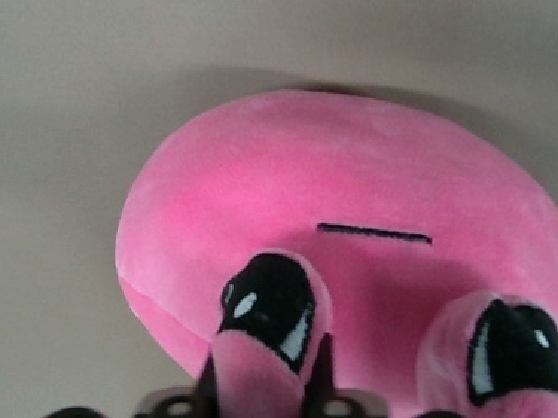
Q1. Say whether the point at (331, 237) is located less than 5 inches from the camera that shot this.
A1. No.

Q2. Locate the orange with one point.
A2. There isn't an orange in this view.

